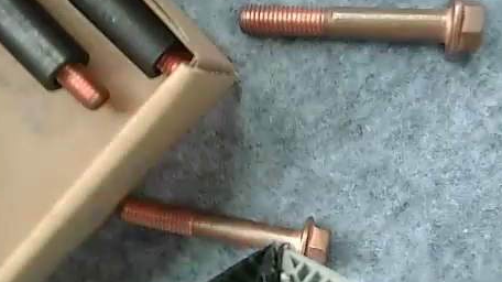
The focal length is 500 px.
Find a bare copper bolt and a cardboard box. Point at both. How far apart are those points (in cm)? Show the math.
Bare copper bolt: pixel (309, 241), depth ≈ 16.7 cm
Cardboard box: pixel (43, 164), depth ≈ 17.8 cm
Offset in the image plane ≈ 9.8 cm
Depth offset = 17.8 − 16.7 = 1.1 cm
Total distance = √(offset in the image plane² + depth offset²) = √(9.8² + 1.1²) = 9.9 cm
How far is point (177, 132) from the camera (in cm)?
15.8
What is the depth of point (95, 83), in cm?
16.1
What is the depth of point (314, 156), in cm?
17.2
